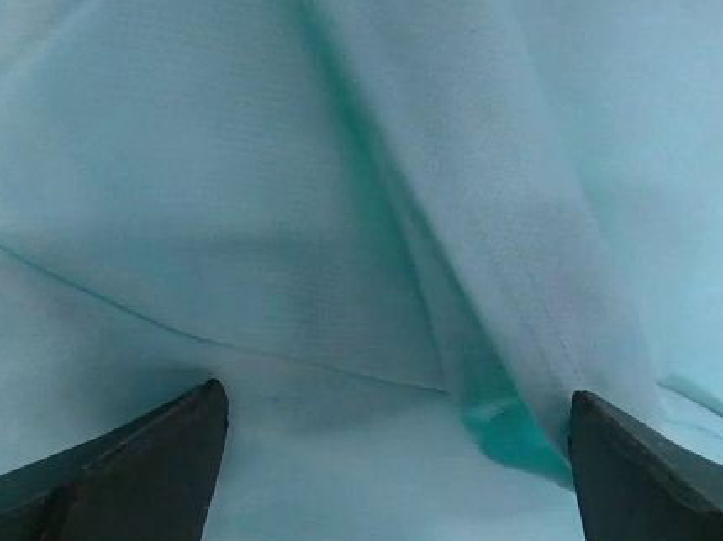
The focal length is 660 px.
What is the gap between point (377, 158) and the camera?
0.484 feet

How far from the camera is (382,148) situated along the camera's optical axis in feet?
0.480

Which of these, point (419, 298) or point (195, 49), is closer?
point (195, 49)

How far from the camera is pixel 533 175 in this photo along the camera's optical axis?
0.514 feet

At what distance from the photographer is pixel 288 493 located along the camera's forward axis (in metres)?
0.172

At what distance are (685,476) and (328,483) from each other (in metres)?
0.105

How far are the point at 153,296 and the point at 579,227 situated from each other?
10.3 cm

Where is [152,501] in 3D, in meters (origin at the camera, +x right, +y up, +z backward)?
(-0.035, -0.039, -0.112)

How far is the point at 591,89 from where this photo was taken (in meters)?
0.158

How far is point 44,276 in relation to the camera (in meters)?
0.140

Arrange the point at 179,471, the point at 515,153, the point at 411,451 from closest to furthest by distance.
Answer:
the point at 179,471 < the point at 515,153 < the point at 411,451

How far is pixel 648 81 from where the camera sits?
16.2cm

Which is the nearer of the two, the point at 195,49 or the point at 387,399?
the point at 195,49

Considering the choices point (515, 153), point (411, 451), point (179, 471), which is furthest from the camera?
point (411, 451)

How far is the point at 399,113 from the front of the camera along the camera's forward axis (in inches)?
5.65

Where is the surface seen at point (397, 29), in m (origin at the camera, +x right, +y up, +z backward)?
(0.008, 0.049, -0.138)

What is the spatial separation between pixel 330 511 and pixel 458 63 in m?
0.119

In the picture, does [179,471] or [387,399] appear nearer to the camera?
[179,471]

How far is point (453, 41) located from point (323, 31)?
27mm

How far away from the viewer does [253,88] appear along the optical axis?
13.8cm

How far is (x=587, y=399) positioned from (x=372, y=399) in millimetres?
57

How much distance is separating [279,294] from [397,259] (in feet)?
0.095

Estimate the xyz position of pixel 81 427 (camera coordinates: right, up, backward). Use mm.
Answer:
(-62, -35, -149)
